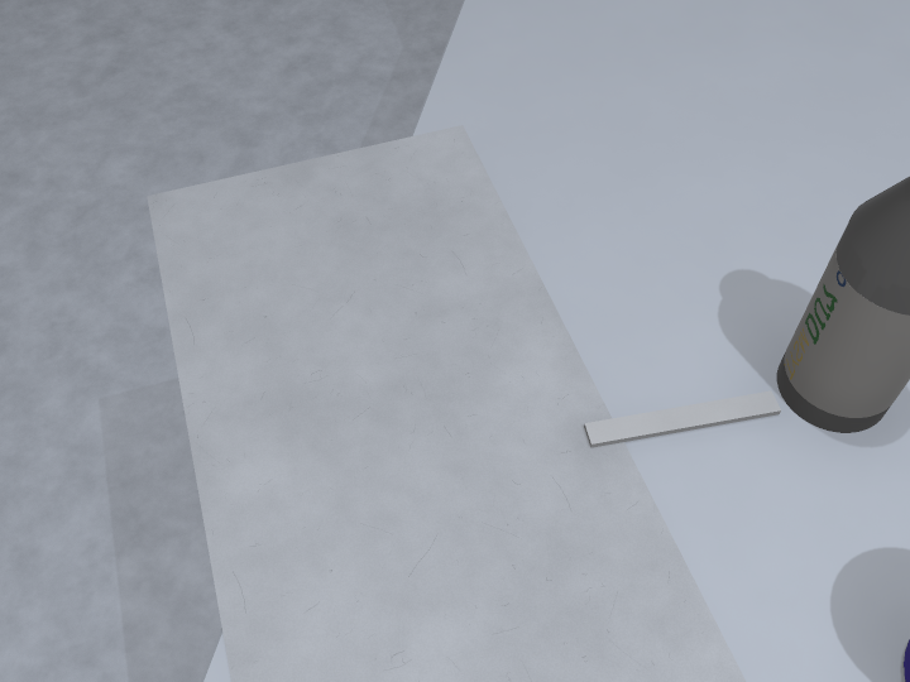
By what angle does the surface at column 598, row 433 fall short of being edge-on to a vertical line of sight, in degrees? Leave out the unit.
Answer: 90
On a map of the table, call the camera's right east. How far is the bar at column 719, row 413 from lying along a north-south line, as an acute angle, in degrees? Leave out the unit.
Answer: 80
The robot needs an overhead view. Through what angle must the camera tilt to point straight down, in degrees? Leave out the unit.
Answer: 37
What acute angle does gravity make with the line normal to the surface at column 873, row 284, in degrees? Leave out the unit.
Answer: 90
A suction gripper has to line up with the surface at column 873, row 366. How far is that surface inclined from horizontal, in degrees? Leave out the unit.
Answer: 90
